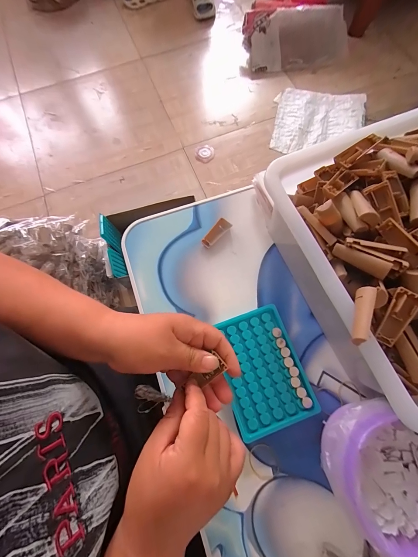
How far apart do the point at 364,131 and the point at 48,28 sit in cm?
214.8

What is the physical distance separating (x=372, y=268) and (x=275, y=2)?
4.941 feet

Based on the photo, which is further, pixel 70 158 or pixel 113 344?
pixel 70 158

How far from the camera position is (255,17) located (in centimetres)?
111.2

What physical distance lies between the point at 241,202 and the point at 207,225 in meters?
0.07

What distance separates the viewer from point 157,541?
18.7cm

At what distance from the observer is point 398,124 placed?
28.8 cm

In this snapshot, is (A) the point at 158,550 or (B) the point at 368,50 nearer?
(A) the point at 158,550

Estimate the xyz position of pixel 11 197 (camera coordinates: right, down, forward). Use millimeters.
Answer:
(-789, -326, 988)

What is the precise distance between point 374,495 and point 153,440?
0.659 feet

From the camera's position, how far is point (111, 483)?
22.2 centimetres

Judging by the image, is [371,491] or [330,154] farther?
[330,154]

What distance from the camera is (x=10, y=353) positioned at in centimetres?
20.2

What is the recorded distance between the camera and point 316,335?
1.080 feet

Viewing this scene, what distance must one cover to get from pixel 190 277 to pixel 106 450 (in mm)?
209

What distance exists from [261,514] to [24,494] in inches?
9.36

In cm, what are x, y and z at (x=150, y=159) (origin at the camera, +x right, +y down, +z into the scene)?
(-24.4, -50.4, 103.7)

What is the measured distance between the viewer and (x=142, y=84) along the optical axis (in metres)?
1.30

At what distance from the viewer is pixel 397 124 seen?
0.944 feet

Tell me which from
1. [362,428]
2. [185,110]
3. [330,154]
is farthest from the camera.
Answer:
[185,110]

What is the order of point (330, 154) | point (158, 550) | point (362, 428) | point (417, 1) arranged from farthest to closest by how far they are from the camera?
1. point (417, 1)
2. point (330, 154)
3. point (362, 428)
4. point (158, 550)

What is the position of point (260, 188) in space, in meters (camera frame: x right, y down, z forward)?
(0.077, -0.136, 0.371)

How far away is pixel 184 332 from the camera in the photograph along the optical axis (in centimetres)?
23.9
